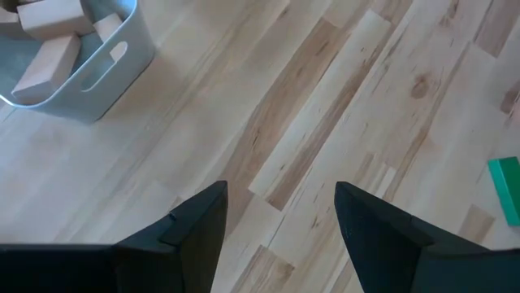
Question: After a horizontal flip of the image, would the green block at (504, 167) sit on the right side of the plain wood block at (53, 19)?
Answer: No.

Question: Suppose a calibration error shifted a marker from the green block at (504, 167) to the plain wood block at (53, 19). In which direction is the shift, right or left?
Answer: Left.

